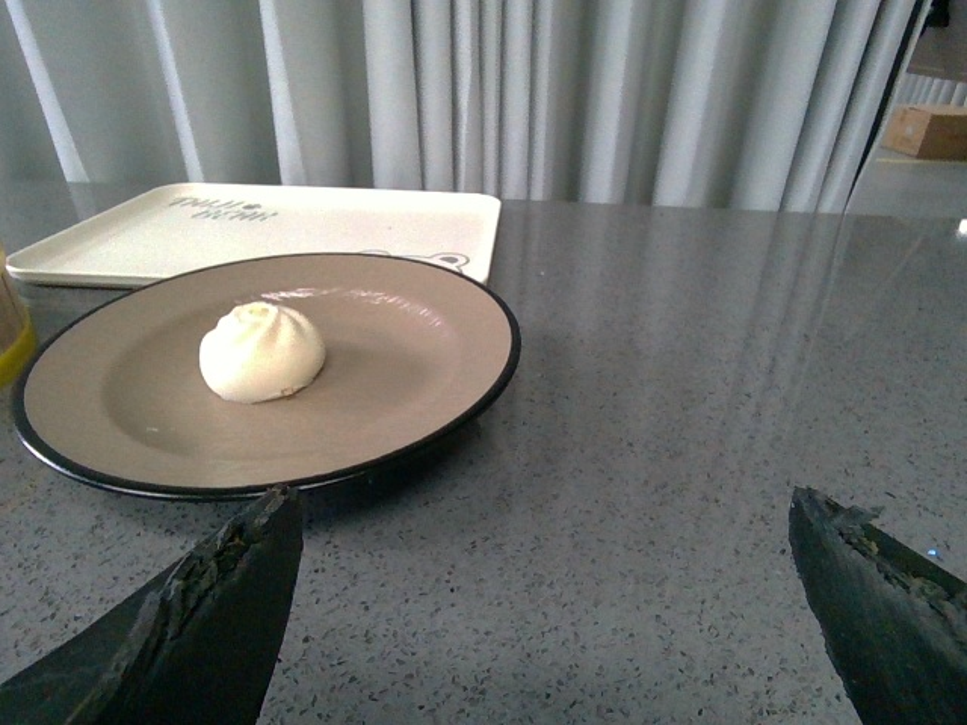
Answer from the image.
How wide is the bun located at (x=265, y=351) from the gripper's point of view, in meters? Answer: 0.057 meters
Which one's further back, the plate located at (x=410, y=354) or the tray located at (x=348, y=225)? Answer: the tray
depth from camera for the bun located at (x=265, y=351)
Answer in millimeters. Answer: 274 millimeters
